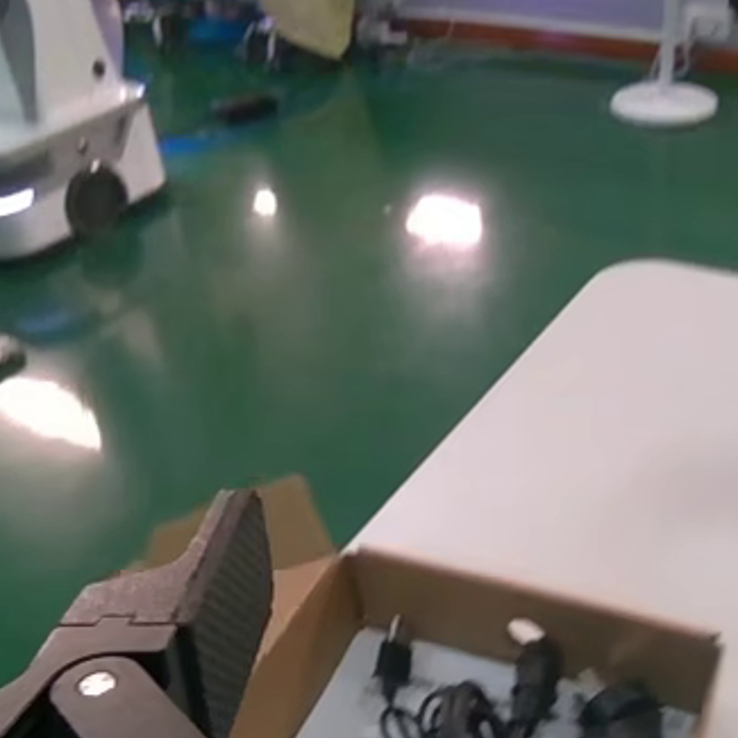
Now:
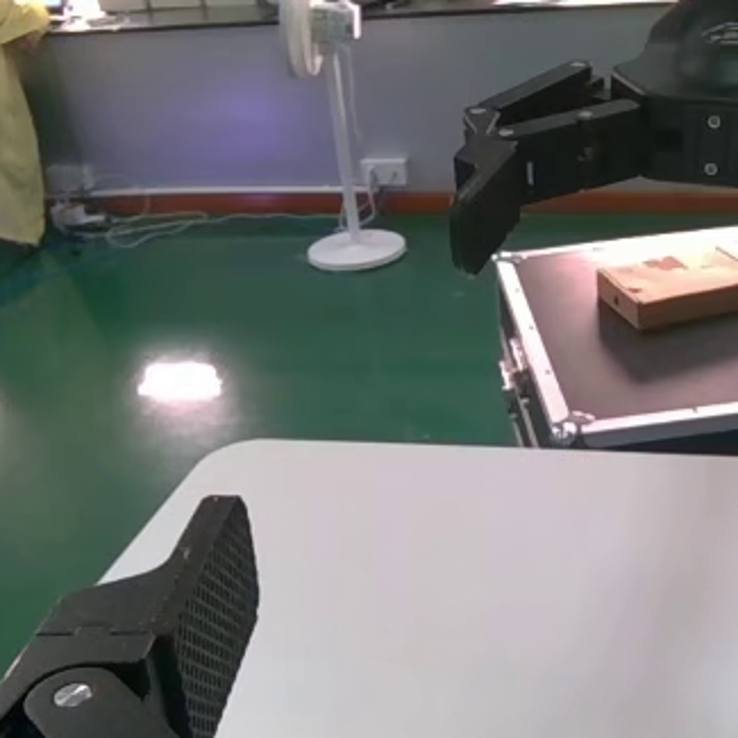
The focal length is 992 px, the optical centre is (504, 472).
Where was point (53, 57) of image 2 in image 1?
out of view
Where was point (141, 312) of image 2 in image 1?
[430, 141]
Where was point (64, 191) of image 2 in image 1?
[372, 6]
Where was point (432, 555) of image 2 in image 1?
out of view
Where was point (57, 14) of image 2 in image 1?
out of view
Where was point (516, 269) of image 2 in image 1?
out of view
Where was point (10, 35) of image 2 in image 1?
out of view
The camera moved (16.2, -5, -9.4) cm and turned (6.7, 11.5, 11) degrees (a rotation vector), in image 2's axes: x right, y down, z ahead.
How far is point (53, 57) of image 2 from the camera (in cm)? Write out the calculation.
In image 1: out of view, so can't triangulate
Estimated depth: about 356.4 cm
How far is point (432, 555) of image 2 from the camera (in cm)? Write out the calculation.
In image 1: out of view, so can't triangulate
Estimated depth: about 73.3 cm
